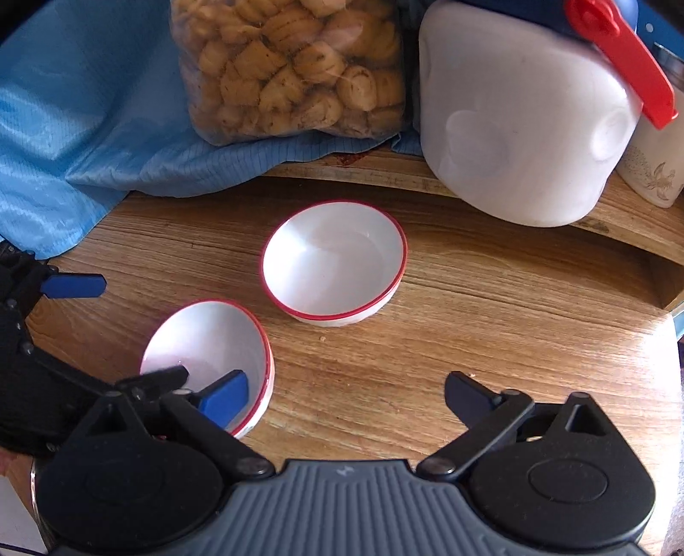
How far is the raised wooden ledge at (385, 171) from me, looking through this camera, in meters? Approx. 0.174 m.
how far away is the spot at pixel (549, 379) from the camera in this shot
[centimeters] Approx. 16.2 cm.
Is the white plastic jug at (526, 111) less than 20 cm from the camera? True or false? True.
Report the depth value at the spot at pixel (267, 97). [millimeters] Approx. 155 mm.
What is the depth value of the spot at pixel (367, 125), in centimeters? Approx. 16.8 cm.
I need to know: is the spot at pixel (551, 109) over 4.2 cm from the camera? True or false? True.
